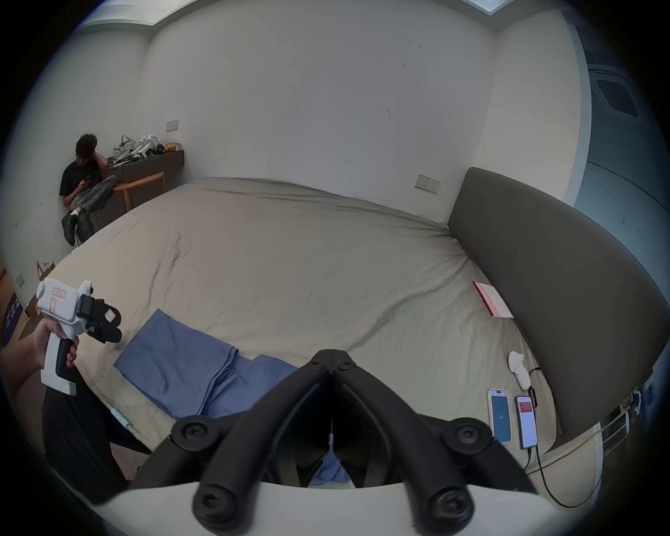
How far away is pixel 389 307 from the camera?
20.76 inches

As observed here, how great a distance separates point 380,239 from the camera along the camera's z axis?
2.872ft

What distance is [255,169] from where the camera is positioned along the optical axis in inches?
50.65

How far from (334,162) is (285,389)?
4.550 feet

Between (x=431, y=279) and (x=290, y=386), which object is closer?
(x=290, y=386)

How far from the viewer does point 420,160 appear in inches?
44.60

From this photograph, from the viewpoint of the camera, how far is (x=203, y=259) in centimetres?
53.0

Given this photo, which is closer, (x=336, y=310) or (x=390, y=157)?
(x=336, y=310)

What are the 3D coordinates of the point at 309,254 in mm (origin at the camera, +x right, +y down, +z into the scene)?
(-86, -46, 665)

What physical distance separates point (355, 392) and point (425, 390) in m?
0.387

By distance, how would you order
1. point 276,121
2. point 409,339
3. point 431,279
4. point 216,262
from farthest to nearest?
point 276,121 > point 431,279 > point 216,262 > point 409,339

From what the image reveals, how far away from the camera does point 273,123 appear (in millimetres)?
1089

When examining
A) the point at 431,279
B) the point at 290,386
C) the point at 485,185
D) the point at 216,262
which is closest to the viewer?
the point at 290,386

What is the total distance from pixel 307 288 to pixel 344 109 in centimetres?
118.9

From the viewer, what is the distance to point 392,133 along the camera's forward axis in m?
1.062

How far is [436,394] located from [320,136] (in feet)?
4.692

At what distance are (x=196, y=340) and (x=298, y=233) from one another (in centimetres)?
55.0

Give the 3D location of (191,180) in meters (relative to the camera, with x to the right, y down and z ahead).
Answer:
(-1.281, -0.785, 1.352)

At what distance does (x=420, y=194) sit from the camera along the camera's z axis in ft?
4.151

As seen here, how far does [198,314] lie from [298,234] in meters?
0.491

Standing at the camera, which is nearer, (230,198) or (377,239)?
(377,239)

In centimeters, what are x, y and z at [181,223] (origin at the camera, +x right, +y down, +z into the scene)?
(-66.9, -19.7, 68.0)

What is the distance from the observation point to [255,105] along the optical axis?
1007mm
